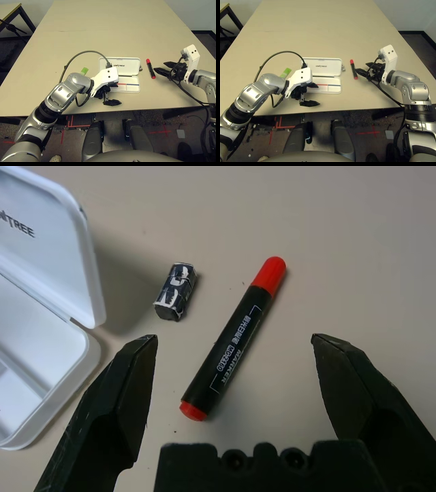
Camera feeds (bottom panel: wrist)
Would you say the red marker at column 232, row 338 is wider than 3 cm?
No.
